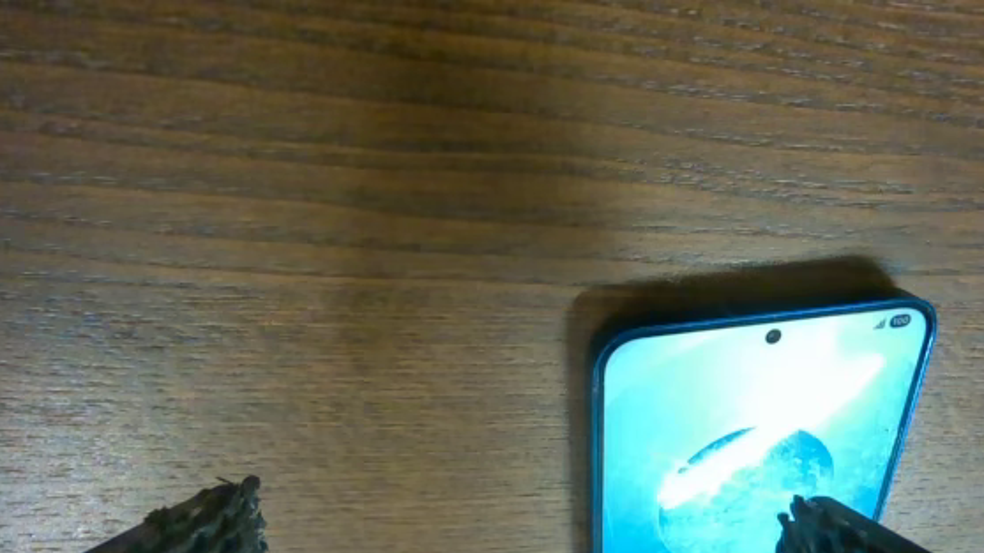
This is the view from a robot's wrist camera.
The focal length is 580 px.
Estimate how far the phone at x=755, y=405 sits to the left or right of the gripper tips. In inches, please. 1.9 inches right
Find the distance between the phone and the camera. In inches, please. ~4.9 inches
